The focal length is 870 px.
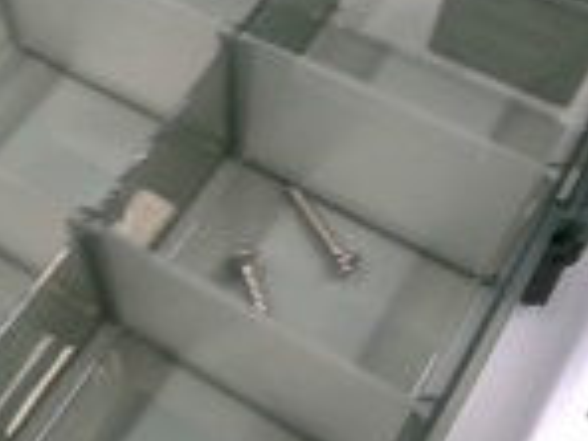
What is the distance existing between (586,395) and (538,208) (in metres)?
0.048

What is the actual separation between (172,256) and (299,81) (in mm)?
48

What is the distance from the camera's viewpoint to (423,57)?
0.707ft

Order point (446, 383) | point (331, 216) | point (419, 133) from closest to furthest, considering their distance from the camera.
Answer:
point (446, 383), point (419, 133), point (331, 216)

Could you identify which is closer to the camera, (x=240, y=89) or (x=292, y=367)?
(x=292, y=367)

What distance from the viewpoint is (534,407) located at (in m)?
0.176

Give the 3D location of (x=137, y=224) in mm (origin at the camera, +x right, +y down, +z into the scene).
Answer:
(-31, 1, 165)

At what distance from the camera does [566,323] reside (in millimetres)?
186

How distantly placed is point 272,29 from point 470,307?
7.1cm

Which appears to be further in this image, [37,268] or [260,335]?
[37,268]

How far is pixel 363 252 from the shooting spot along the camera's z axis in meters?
0.190

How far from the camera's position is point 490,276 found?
0.182 m

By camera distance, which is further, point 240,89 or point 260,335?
point 240,89

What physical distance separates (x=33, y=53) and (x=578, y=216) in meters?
0.131

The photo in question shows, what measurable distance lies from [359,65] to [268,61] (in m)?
0.053

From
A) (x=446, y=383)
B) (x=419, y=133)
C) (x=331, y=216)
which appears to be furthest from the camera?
(x=331, y=216)

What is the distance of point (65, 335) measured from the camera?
0.522 ft

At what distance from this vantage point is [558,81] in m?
0.202

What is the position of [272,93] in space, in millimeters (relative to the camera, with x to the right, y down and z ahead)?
(-5, -25, 173)

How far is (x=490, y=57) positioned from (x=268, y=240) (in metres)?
0.067

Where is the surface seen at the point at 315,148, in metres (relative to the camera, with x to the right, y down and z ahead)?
(0.004, -0.015, 0.181)

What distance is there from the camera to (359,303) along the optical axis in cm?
18.4

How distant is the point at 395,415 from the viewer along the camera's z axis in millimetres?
135
